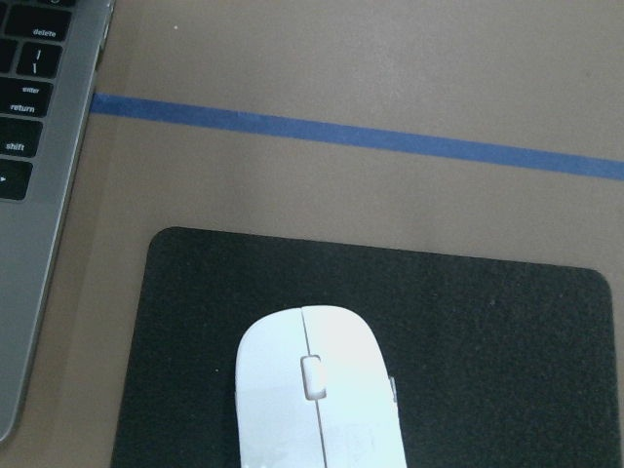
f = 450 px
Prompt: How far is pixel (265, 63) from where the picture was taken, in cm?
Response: 21.9cm

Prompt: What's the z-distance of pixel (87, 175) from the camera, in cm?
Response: 19.9cm

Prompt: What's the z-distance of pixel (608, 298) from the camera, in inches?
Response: 8.2in

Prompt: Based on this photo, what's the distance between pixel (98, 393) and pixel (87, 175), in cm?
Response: 9.2cm

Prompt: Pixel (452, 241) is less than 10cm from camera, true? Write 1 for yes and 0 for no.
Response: 0

